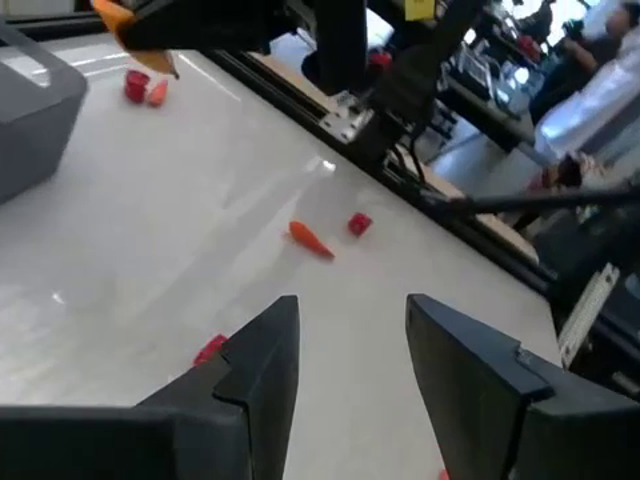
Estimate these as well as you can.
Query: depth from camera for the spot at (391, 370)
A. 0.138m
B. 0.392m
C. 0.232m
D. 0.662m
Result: B
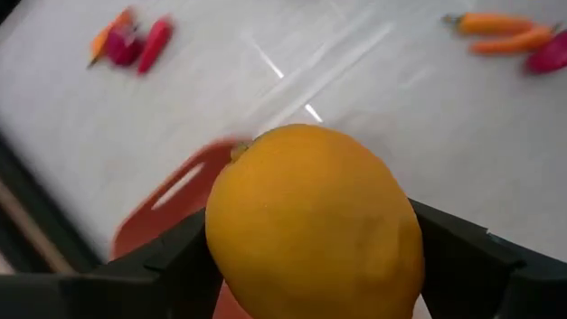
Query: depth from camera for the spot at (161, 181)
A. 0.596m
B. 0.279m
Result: B
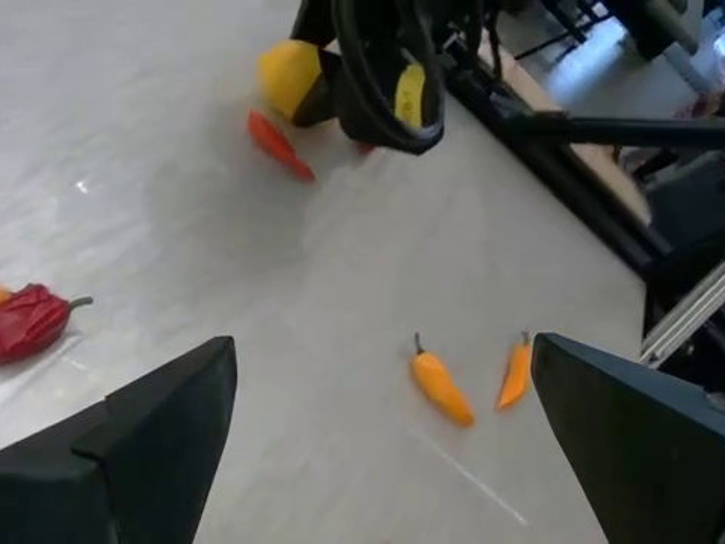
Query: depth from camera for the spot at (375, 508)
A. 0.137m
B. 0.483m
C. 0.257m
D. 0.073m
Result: C
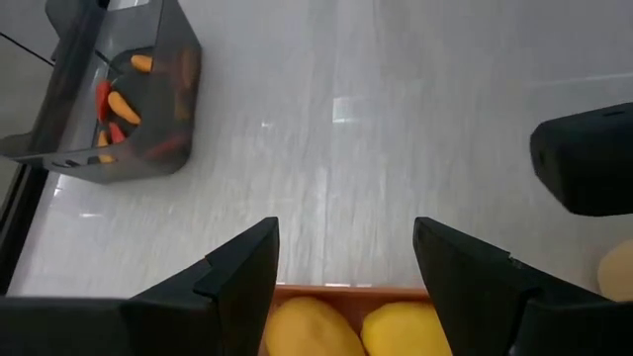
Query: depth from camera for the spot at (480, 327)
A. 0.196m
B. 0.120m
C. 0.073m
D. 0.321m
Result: C
